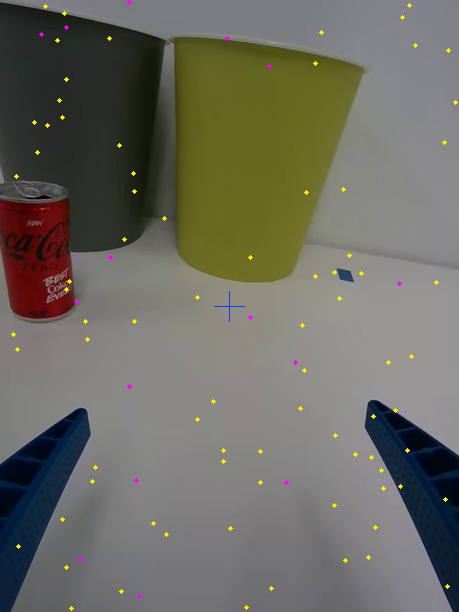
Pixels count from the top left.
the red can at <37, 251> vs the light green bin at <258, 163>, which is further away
The light green bin.
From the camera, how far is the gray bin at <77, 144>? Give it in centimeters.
37.9 centimeters.
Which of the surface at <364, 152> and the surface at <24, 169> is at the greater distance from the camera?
The surface at <364, 152>.
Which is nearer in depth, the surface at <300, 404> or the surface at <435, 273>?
The surface at <300, 404>.
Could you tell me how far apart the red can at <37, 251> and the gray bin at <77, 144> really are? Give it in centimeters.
15.9 centimeters.
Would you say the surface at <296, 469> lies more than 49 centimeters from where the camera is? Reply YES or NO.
NO.
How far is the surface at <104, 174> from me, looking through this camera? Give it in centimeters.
40.6 centimeters.
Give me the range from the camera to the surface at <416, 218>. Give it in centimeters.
56.7 centimeters.
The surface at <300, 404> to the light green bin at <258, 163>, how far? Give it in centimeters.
23.0 centimeters.
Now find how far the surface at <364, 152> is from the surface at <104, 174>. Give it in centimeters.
35.5 centimeters.
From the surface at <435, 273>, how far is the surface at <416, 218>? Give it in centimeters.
8.9 centimeters.
